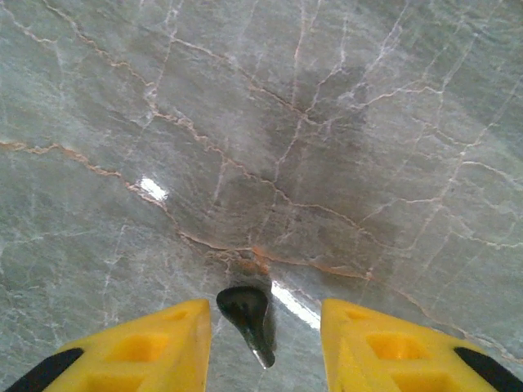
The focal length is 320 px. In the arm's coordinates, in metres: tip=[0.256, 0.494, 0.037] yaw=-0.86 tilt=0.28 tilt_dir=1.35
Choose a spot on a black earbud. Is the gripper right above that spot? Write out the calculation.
Black earbud: pixel (243, 312)
Where the gripper would land: (271, 294)
Gap right in the image: about -0.008 m
Gap up in the image: about -0.003 m
Image right, in the arm's axes = (cos(yaw), sin(yaw)) = (cos(-0.86), sin(-0.86)) = (0.652, -0.758)
Image up, in the arm's axes = (-sin(yaw), cos(yaw)) = (0.758, 0.652)
Move = gap right * image right + gap up * image up = -0.008 * (0.652, -0.758) + (-0.003) * (0.758, 0.652) = (-0.007, 0.004) m
Goal = tip + move = (0.256, 0.494) + (-0.007, 0.004) = (0.249, 0.498) m
Length of the move = sqrt((-0.007)^2 + 0.004^2) = 0.008 m
Lined up (within 0.02 m)? 0.008 < 0.02, so yes
